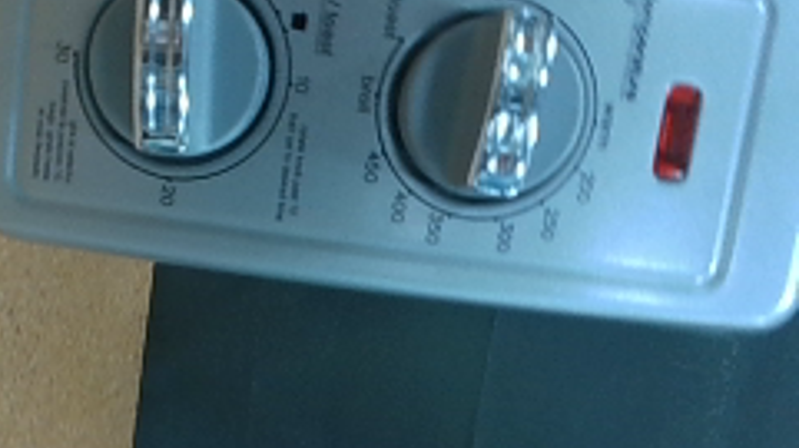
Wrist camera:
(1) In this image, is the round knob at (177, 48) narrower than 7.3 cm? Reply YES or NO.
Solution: YES
